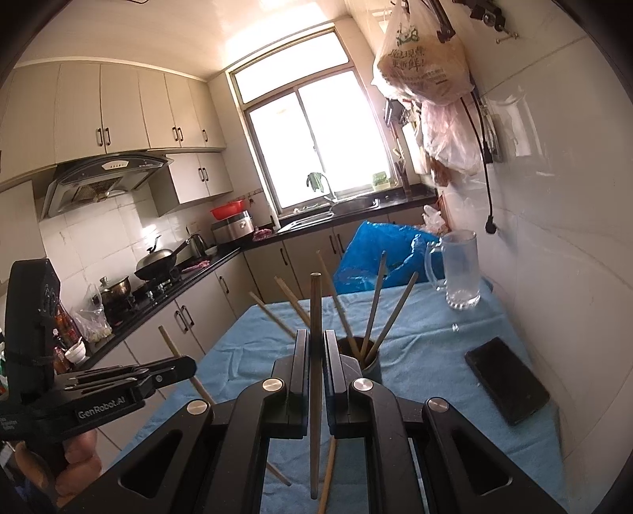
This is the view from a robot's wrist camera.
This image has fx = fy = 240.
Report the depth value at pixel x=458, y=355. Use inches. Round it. 13 in from the camera.
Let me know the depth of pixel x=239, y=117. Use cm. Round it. I'd estimate 189 cm.
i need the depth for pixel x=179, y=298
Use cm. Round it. It's roughly 118 cm from the lens.
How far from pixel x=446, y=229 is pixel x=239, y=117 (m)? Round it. That's roughly 2.02 m.
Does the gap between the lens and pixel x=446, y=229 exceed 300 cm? no
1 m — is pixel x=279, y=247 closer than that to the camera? no
